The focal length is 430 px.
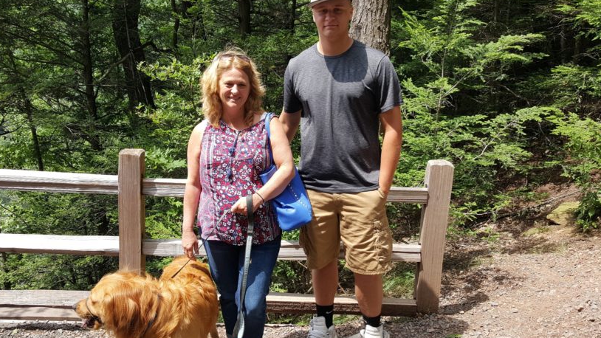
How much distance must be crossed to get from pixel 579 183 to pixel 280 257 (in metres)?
4.77

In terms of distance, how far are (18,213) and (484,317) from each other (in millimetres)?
11384

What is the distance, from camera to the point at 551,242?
6.23 m

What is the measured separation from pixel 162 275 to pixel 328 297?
4.24ft

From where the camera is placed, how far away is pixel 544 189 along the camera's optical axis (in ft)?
27.7

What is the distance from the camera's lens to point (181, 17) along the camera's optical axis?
29.3 feet

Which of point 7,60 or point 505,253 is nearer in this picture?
point 505,253

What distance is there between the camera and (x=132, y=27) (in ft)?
36.1

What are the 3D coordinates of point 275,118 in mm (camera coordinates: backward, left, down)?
(-2700, 164, -321)

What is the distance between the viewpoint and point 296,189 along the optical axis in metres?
2.75

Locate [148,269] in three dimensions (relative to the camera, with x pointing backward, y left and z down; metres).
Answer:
(-8.07, 2.94, 1.94)

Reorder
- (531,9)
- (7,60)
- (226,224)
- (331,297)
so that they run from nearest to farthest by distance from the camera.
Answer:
(226,224) → (331,297) → (531,9) → (7,60)

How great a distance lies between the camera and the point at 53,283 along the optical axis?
10.4 m

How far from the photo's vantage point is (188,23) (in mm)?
8658

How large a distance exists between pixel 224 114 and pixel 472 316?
291 cm

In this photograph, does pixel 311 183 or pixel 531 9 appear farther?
pixel 531 9

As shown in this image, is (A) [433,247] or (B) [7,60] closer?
(A) [433,247]

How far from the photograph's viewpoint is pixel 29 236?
3.50 m

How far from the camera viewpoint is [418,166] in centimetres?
568

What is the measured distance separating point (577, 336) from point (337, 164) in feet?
7.72

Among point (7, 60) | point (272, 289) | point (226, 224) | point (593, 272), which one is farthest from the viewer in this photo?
point (7, 60)

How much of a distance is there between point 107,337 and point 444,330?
2.89 meters

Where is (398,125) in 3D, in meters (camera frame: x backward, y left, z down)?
(-2.76, -0.62, -0.28)
